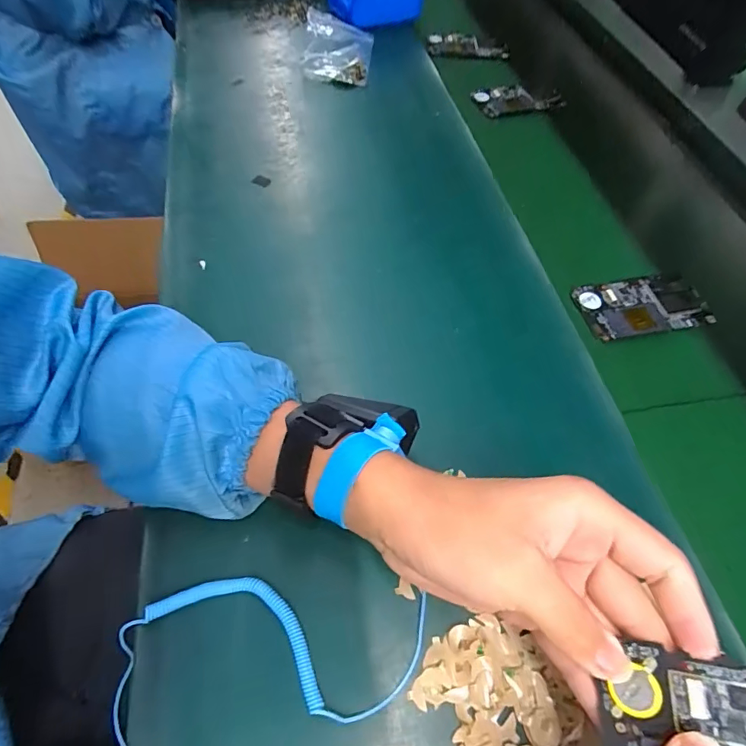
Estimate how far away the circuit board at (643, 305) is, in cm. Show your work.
Opposite edges: (581, 315), (700, 296)
Physical size ≈ 11.5 cm
Apparent size = √((700 - 581)² + (315 - 296)²) = 121 px
Focal length ≈ 450 px
Distance from the camera = focal length · physical size / apparent size = 450 · 11.5 / 121 = 42.8 cm
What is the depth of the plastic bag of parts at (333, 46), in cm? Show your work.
Opposite edges: (331, 14), (320, 81)
Physical size ≈ 9.5 cm
Apparent size = √((331 - 320)² + (81 - 14)²) = 68 px
Distance from the camera = focal length · physical size / apparent size = 450 · 9.5 / 68 = 62.9 cm
